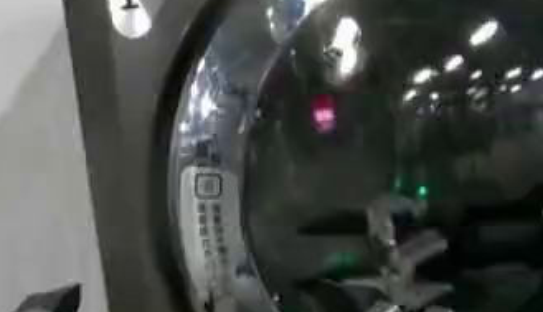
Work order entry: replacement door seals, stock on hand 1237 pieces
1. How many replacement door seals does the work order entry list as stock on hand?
1237 pieces
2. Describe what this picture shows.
A close-up of a grey appliance with a round, shiny door shows a label on its rim and reflections of lights and a gripper-like shape in the dark glass.
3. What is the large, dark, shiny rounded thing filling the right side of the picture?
It is the glass of a round appliance door, which looks like that of a front-loading washing machine.
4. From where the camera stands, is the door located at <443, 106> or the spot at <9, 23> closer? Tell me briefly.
The door located at <443, 106>, it seems.
